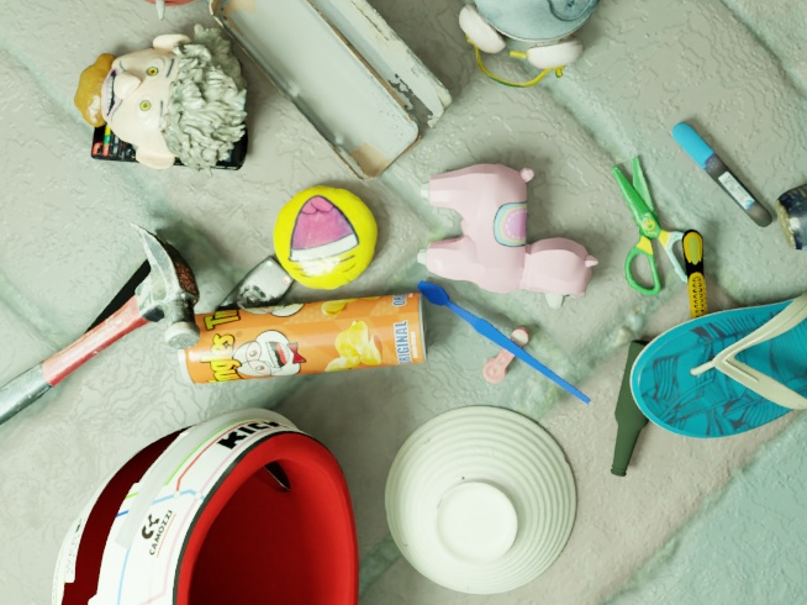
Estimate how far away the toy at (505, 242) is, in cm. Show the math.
Opposite edges: (417, 260), (598, 261)
Real size parallel to the image plane ≈ 15.8 cm
Size in the image = √((598 − 417)² + (261 − 260)²) = 181 px
Focal length ≈ 1130 px
Distance from the camera = focal length × real size ÷ size in the image = 1130 × 15.8 ÷ 181 = 98.6 cm
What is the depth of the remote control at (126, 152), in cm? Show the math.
Opposite edges: (90, 146), (248, 148)
Real size parallel to the image plane ≈ 14.3 cm
Size in the image = √((248 − 90)² + (148 − 146)²) = 158 px
Distance from the camera = focal length × real size ÷ size in the image = 1130 × 14.3 ÷ 158 = 102.3 cm
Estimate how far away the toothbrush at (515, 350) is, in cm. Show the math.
Opposite edges: (417, 284), (588, 396)
Real size parallel to the image plane ≈ 18.2 cm
Size in the image = √((588 − 417)² + (396 − 284)²) = 204 px
Distance from the camera = focal length × real size ÷ size in the image = 1130 × 18.2 ÷ 204 = 100.8 cm
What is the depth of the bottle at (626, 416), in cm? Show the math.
Opposite edges: (633, 340), (623, 476)
Real size parallel to the image plane ≈ 12.3 cm
Size in the image = √((633 − 623)² + (476 − 340)²) = 136 px
Distance from the camera = focal length × real size ÷ size in the image = 1130 × 12.3 ÷ 136 = 102.2 cm
